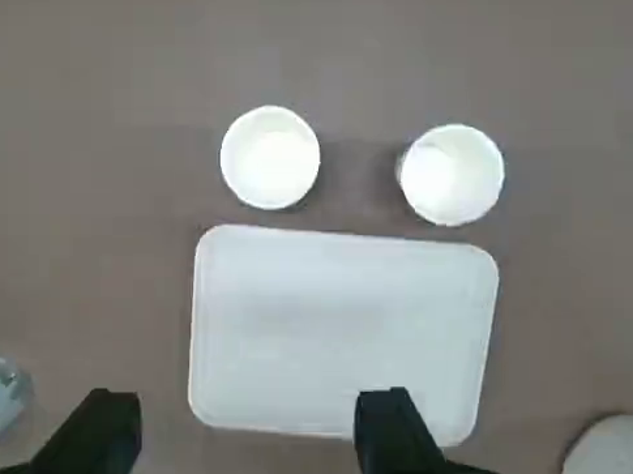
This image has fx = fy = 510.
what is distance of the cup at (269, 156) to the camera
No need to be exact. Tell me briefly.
The cup at (269, 156) appears at a camera distance of 0.50 meters.
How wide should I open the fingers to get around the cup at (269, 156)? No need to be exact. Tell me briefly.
The width across the cup at (269, 156) works out to 0.08 meters.
